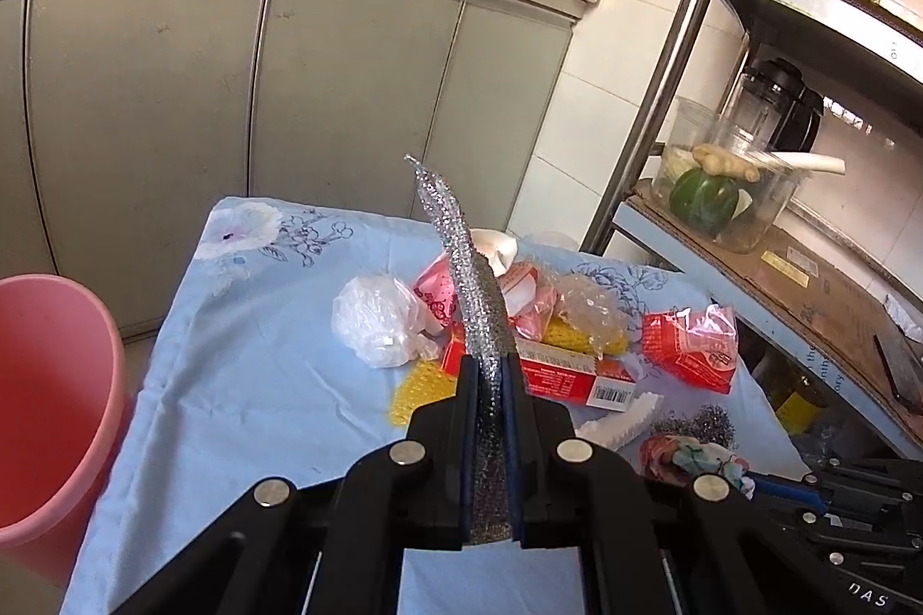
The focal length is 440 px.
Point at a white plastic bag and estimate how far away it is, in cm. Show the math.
Position in the image: (381, 319)
Edge pixels: (345, 285), (420, 357)
Span in the image = √((420 - 345)² + (357 - 285)²) = 104 px
Physical span ≈ 6.7 cm
Depth = focal length × physical span / span in the image = 440 × 6.7 / 104 = 28.3 cm
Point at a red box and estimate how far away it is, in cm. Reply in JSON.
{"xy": [555, 374], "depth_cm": 28.9}
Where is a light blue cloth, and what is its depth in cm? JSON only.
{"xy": [251, 390], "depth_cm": 23.5}
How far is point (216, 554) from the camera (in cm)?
4.9
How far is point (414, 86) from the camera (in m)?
0.830
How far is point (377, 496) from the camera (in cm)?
6.7
